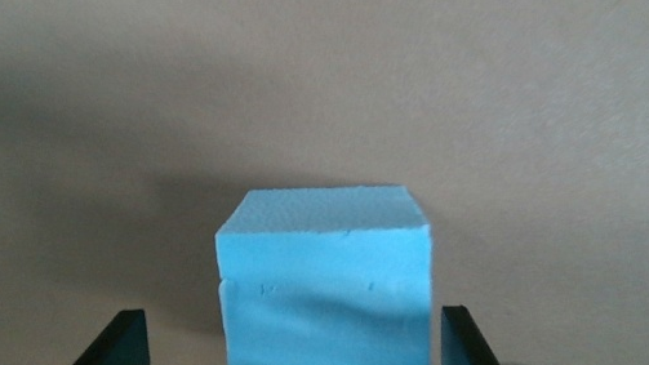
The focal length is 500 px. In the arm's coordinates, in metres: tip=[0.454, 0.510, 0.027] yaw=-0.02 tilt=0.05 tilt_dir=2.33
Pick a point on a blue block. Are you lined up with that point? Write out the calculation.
Blue block: pixel (327, 266)
Going straight down, the gripper lands at: (295, 320)
Error right in the picture ≈ 0.011 m
Error up in the picture ≈ 0.031 m
Picture right, in the arm's axes = (cos(yaw), sin(yaw)) = (cos(-0.02), sin(-0.02)) = (1.000, -0.020)
Picture up, in the arm's axes = (-sin(yaw), cos(yaw)) = (0.020, 1.000)
Move = error right × picture right + error up × picture up = 0.011 × (1.000, -0.020) + 0.031 × (0.020, 1.000) = (0.012, 0.031) m
Goal = tip + move = (0.454, 0.510) + (0.012, 0.031) = (0.466, 0.541) m
Length of the move = √(0.012² + 0.031²) = 0.033 m
Lined up (within 0.02 m)? 0.033 ≥ 0.02, so no
